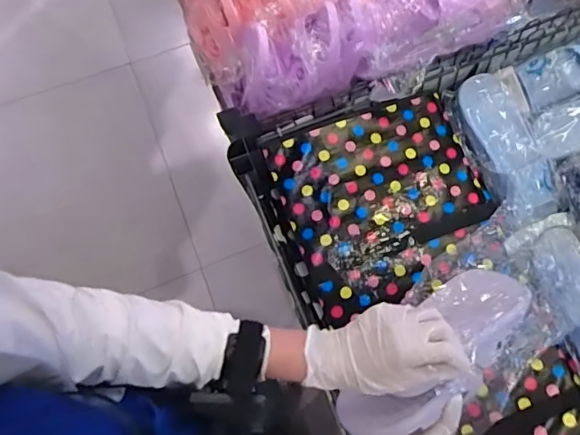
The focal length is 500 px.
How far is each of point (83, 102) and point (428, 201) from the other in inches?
65.25

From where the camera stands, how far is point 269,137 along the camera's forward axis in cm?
84.1

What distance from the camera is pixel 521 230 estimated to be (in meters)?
0.778

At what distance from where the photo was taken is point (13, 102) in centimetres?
208.4

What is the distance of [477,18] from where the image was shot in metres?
0.792

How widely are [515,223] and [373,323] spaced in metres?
0.385

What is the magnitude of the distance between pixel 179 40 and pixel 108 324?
1919mm

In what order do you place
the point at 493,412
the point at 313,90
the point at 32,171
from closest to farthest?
1. the point at 493,412
2. the point at 313,90
3. the point at 32,171

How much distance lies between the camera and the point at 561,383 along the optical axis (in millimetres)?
697

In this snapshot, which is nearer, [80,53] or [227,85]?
[227,85]

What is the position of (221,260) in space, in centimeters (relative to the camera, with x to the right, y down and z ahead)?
(-20.5, 13.8, 171.7)

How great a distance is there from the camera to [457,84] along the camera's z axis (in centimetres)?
87.0

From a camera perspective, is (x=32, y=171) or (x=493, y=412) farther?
(x=32, y=171)

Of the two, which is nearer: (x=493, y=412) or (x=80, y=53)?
(x=493, y=412)

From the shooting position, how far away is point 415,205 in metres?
0.809

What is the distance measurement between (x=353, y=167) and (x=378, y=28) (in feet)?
0.738

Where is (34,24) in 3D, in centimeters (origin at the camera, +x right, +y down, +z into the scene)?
(-96.7, -76.2, 217.4)

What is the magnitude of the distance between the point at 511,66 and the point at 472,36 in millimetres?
114

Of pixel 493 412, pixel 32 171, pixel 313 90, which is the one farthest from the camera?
pixel 32 171

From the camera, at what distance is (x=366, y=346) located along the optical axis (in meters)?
0.473

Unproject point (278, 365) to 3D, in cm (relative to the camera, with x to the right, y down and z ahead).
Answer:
(-0.6, 13.9, 49.0)

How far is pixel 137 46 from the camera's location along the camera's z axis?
6.849ft

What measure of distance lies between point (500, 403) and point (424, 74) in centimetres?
54.6
